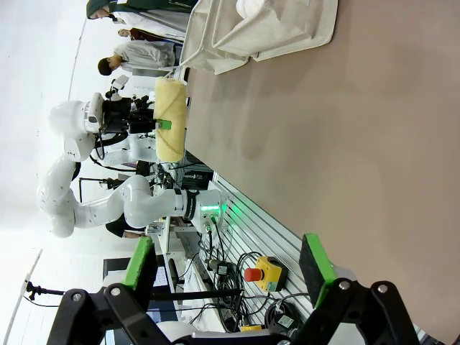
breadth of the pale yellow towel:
0.080 m.
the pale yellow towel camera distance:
0.624 m.
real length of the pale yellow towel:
0.212 m.
